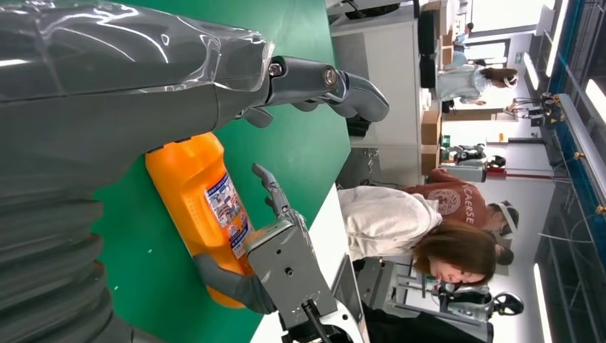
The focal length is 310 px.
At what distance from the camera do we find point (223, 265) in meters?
0.316
